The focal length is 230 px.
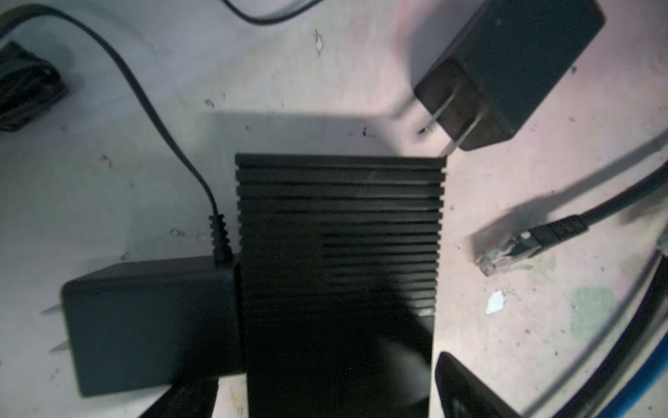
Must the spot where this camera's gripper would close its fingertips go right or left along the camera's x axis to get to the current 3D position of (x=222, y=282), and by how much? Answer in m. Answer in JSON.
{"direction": "left", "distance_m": 0.032}

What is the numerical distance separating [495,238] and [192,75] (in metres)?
0.146

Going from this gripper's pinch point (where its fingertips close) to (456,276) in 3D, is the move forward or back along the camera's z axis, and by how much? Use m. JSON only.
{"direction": "forward", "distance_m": 0.018}

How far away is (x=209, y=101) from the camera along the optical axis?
0.090 m

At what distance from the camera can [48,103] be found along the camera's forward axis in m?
0.081

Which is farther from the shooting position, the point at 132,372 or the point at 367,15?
the point at 367,15

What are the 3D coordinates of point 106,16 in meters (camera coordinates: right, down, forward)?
(-0.076, -0.070, 0.082)

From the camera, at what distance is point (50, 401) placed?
9.5 cm

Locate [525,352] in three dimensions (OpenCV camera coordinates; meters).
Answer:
(0.105, 0.060, 0.122)

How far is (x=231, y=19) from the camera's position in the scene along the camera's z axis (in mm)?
87

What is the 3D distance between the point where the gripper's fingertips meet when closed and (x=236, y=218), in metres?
0.065

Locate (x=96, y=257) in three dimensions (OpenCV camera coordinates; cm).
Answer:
(-8.9, 1.0, 9.1)

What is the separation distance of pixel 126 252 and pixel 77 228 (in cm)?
1.9

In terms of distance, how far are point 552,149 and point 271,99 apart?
13.1 centimetres

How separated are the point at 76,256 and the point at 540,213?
0.203 metres

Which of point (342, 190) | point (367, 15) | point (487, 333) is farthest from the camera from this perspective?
point (487, 333)

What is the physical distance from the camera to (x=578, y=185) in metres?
0.114

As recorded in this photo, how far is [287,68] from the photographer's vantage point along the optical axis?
9.2cm

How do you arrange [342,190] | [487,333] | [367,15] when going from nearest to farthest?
[342,190] → [367,15] → [487,333]

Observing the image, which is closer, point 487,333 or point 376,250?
point 376,250

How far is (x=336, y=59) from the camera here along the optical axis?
9.4 cm

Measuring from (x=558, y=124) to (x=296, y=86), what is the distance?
121mm

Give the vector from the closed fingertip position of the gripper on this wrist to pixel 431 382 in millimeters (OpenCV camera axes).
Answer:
(54, 20, 22)

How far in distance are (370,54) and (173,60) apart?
0.246 feet

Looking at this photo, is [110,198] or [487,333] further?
[487,333]

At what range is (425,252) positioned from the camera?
0.258 ft

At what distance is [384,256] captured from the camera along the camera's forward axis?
0.076m
